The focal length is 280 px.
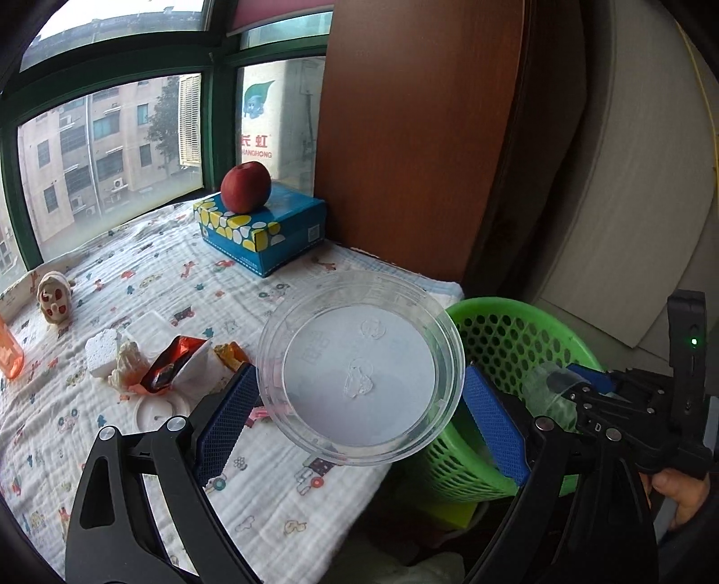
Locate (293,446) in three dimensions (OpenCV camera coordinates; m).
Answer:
(-0.064, 0.145, 0.223)

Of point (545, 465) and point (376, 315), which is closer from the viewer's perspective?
point (545, 465)

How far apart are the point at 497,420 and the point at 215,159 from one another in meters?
0.878

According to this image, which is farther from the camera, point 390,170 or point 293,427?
point 390,170

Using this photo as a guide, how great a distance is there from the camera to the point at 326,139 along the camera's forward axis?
0.416 metres

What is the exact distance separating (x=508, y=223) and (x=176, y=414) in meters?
0.756

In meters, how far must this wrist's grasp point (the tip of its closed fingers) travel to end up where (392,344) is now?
0.017

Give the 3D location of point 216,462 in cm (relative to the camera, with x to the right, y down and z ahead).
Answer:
(-4.7, 5.6, 6.8)

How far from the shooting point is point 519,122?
29.2 centimetres

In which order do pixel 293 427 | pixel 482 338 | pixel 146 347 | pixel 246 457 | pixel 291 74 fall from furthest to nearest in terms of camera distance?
pixel 291 74, pixel 482 338, pixel 146 347, pixel 246 457, pixel 293 427

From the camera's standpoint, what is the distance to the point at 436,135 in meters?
0.335

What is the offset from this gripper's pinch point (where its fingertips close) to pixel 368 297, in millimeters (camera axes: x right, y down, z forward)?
(4, -31, 9)

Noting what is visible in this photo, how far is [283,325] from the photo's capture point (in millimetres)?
132

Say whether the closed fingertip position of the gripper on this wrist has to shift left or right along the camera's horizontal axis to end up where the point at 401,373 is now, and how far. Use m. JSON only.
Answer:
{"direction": "right", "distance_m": 0.019}

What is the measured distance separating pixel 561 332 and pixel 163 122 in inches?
38.76

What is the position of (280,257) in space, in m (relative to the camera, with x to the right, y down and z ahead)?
(-0.132, -0.054, 0.434)

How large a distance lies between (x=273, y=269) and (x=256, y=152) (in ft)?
2.459

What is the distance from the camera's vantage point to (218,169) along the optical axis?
0.699 meters

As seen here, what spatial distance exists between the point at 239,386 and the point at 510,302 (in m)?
0.356

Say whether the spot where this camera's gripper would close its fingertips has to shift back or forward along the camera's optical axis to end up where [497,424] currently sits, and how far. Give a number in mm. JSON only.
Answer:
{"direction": "back", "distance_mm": 52}

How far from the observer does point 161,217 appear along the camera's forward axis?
56.0cm

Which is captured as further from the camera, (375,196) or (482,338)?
(375,196)

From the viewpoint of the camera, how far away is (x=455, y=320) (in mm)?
318

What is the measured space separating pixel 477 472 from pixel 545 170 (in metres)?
0.649

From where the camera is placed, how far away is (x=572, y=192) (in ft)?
1.563

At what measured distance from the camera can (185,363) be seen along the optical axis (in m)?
0.220

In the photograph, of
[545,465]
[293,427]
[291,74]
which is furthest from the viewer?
[291,74]
